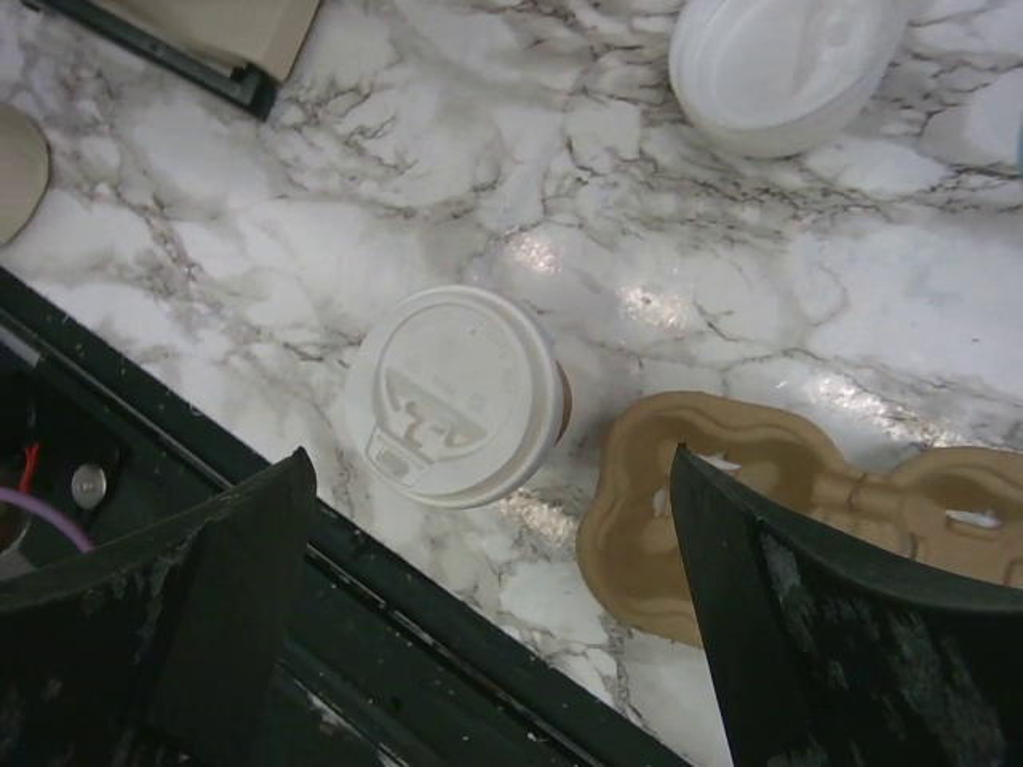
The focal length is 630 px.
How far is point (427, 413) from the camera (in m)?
0.245
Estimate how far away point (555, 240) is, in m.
0.336
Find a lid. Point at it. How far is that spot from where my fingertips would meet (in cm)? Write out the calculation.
Where the fingertips would meet: pixel (490, 470), depth ≈ 14.9 cm
Lid: pixel (453, 392), depth ≈ 24.2 cm
Ahead = object depth - fingertip depth = 24.2 - 14.9 = 9.3 cm
Right of the fingertips ≈ -1.8 cm
Down from the fingertips ≈ -1.8 cm
Straight-line distance = √(ahead² + right² + down²) = √(9.3² + (-1.8)² + (-1.8)²) = 9.6 cm
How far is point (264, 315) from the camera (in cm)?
38.9
